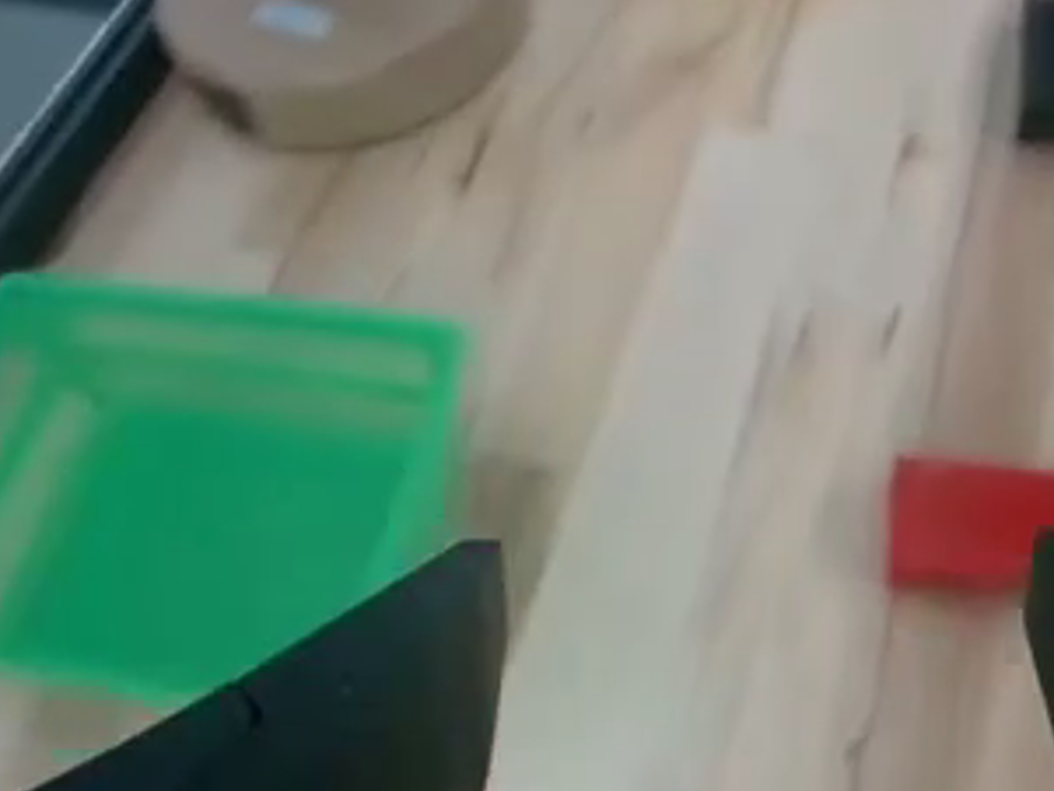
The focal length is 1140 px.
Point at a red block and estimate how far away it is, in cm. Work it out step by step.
Location: (968, 509)
Opposite edges: (1001, 589), (1009, 467)
Size in pixels = sqrt((1009 - 1001)**2 + (589 - 467)**2) = 122 px
Actual size ~ 3.5 cm
Distance = focal length * actual size / size in pixels = 1140 * 3.5 / 122 = 32.7 cm
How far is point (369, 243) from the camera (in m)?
0.404
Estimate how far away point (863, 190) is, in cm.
39.4
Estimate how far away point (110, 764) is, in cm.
6.3
